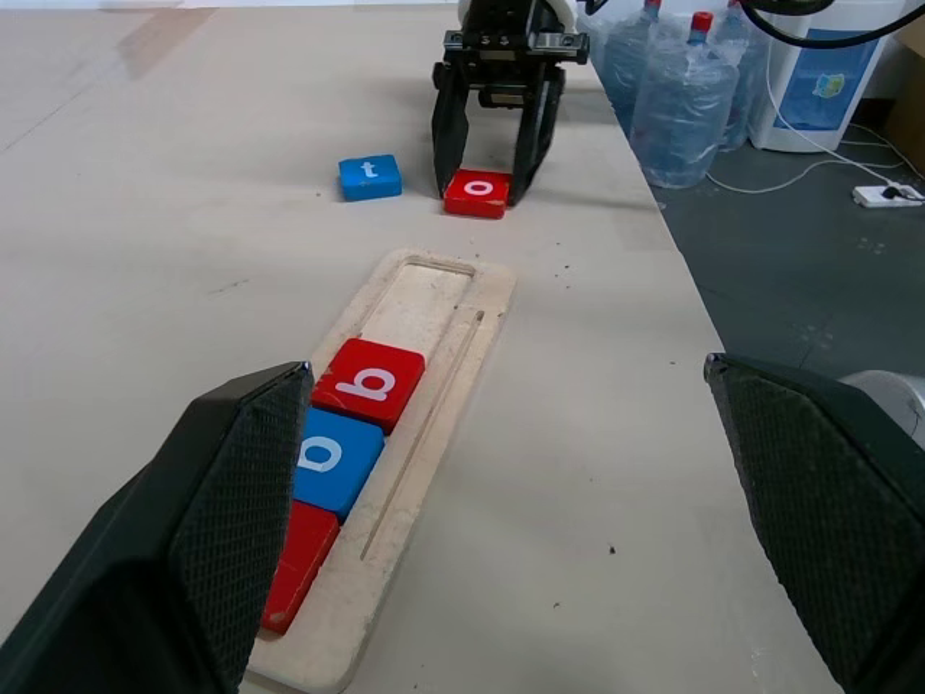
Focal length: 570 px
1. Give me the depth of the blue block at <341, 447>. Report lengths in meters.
Approx. 0.159 m
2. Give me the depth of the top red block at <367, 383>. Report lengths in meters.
Approx. 0.176 m
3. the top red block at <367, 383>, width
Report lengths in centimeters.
Approx. 2.8 cm
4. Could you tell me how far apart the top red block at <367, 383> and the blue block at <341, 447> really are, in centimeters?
Approx. 2.4 cm
